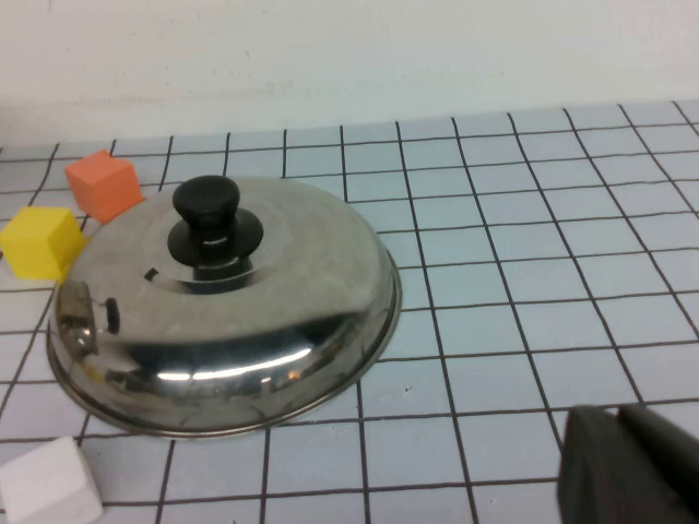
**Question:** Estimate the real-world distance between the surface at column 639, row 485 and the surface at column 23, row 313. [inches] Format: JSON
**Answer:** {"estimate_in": 15.9}

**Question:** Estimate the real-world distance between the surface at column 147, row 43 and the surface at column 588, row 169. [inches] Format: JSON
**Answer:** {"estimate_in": 14.1}

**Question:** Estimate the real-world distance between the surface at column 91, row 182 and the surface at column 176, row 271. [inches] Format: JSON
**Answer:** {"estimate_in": 5.7}

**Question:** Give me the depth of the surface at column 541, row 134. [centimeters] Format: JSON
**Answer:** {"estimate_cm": 56.6}

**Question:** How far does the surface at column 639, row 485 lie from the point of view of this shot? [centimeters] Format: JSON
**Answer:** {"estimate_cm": 8.8}

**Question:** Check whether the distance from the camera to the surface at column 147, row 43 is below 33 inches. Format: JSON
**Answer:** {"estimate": true}

